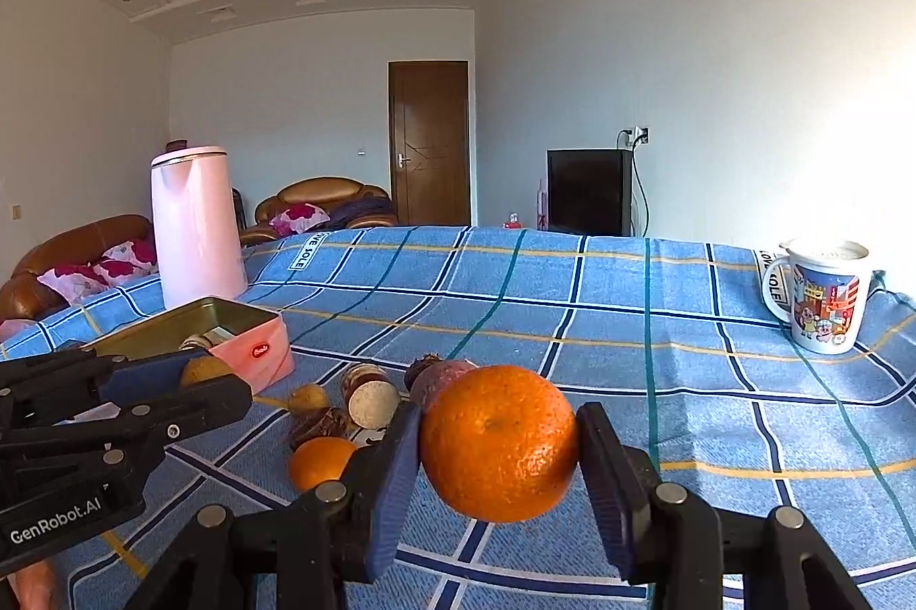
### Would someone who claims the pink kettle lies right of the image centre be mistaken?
yes

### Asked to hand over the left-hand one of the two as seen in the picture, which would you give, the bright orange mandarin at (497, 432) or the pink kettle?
the pink kettle

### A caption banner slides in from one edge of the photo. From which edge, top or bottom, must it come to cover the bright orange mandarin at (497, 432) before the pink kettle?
bottom

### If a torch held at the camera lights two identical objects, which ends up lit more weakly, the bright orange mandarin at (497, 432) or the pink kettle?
the pink kettle

